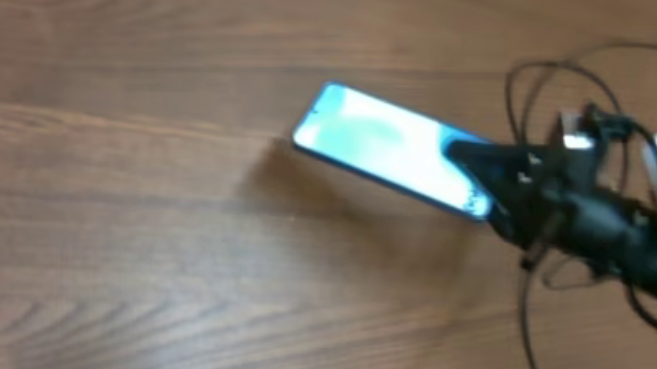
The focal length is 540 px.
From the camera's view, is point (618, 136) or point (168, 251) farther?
point (168, 251)

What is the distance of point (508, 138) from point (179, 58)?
1.223ft

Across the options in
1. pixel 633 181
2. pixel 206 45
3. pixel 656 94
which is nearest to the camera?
pixel 206 45

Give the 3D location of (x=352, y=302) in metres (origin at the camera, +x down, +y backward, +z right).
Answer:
(0.113, -0.501, 0.023)

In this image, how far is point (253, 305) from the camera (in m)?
0.469

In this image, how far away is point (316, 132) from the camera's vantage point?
420 millimetres

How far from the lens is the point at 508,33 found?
0.671 meters

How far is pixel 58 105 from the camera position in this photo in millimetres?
463

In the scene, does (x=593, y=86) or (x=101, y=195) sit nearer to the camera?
(x=101, y=195)

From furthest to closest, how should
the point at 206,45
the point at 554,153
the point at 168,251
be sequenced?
the point at 206,45 → the point at 168,251 → the point at 554,153

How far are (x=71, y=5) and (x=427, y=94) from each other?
361mm

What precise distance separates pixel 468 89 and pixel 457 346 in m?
0.294

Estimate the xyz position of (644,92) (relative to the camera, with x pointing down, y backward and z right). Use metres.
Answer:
(-0.128, -0.735, 0.441)

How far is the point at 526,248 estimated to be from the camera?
0.398 metres

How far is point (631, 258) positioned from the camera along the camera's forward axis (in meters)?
0.355

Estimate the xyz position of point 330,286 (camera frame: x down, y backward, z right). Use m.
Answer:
(0.097, -0.499, 0.003)

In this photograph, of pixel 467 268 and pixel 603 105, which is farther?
pixel 603 105

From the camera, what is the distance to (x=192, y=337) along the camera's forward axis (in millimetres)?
445

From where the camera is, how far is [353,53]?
0.583 metres

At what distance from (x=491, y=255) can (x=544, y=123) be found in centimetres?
19.2

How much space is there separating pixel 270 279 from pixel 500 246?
26.0cm

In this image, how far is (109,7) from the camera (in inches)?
19.81

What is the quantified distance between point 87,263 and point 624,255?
1.336ft
